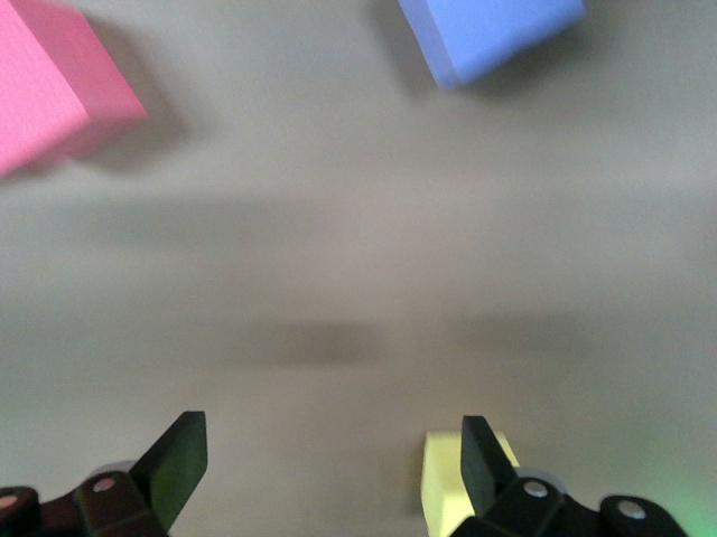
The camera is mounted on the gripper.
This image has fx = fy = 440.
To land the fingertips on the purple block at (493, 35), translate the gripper 7 centimetres to the right, 16 centimetres up and 3 centimetres forward.
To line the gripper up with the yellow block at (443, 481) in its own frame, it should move 6 centimetres to the right and 8 centimetres down.
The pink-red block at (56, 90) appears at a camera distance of 19 centimetres.
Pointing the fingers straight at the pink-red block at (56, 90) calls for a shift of 13 centimetres to the left and 14 centimetres up.
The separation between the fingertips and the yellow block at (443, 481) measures 15 centimetres.
